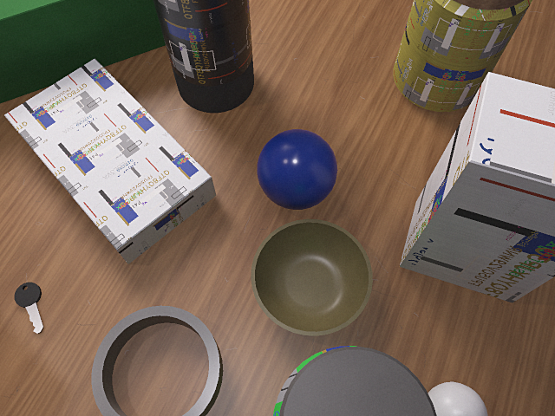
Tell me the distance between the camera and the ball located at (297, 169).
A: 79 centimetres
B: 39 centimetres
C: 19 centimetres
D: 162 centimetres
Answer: B
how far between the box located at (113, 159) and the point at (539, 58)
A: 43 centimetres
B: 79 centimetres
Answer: A
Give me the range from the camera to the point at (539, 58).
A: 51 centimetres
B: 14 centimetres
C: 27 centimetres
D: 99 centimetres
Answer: A
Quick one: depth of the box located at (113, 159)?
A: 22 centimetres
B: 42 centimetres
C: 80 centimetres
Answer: B
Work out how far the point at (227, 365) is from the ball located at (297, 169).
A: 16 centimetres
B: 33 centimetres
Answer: A
